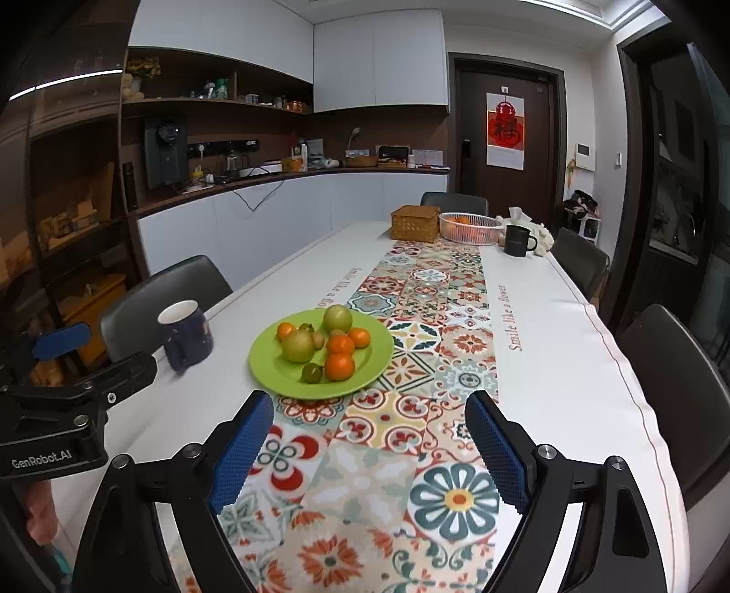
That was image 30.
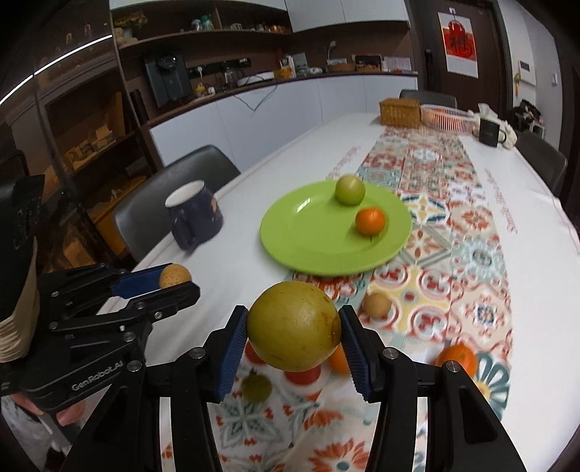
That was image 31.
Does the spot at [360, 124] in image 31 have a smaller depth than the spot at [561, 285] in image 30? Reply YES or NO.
NO
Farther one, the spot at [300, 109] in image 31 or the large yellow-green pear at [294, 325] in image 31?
the spot at [300, 109] in image 31
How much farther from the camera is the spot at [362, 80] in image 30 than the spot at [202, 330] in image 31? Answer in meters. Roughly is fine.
1.3 metres
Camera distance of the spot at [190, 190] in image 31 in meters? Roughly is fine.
approximately 0.4 metres
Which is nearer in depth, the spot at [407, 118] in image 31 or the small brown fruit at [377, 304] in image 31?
the small brown fruit at [377, 304] in image 31
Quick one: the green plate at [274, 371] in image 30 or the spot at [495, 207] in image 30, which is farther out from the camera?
the spot at [495, 207] in image 30
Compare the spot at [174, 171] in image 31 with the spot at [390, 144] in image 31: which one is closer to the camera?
the spot at [174, 171] in image 31
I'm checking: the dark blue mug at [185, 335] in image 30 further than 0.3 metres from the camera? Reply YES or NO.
YES
